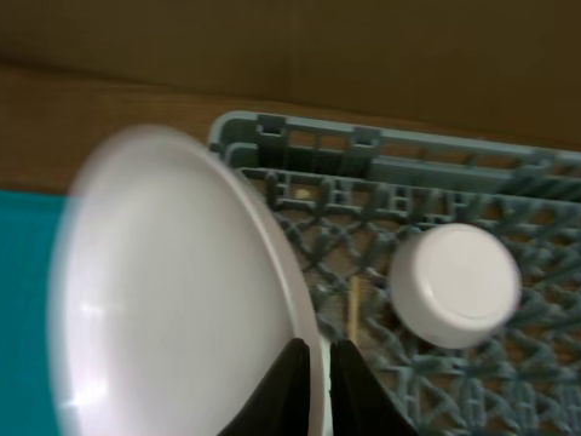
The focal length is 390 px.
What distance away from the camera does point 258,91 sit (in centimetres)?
51.2

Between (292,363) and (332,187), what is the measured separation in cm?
37.4

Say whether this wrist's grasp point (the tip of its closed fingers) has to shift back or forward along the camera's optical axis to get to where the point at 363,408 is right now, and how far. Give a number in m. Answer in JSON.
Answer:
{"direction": "back", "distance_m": 0.035}

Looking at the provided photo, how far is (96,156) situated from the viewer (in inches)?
18.77

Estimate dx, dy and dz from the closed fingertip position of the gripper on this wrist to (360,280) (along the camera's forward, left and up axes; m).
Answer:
(0.318, -0.068, -0.032)

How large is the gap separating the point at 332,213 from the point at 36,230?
0.315 metres

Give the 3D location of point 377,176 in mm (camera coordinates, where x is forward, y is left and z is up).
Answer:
(440, -99, 47)

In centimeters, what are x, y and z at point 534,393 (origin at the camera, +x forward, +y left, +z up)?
(36.7, -24.0, -17.2)

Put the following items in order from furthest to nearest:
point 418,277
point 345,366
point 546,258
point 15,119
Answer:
1. point 15,119
2. point 546,258
3. point 418,277
4. point 345,366

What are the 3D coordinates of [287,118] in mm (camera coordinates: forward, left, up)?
(387, 2, 98)

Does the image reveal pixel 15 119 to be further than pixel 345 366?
Yes

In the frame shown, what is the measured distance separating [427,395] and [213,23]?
1.440 ft

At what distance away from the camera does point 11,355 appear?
37.9 cm

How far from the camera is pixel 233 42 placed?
1.459ft

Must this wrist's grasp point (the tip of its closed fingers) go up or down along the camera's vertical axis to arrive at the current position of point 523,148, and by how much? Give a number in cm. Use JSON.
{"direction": "up", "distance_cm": 10.6}

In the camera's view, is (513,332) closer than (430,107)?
Yes

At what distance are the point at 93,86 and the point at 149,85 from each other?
0.068 m

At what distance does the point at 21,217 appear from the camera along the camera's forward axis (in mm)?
436

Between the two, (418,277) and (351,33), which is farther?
(351,33)

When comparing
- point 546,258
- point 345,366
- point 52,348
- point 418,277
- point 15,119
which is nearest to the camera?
point 345,366

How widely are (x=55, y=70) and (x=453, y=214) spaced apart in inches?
20.99

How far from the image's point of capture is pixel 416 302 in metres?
0.334

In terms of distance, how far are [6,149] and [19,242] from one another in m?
0.126

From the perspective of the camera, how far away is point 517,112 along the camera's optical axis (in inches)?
18.92

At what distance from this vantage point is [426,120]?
0.518m

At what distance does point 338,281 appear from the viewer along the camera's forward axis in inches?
15.91

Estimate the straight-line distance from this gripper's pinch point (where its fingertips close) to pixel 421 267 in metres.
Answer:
0.264
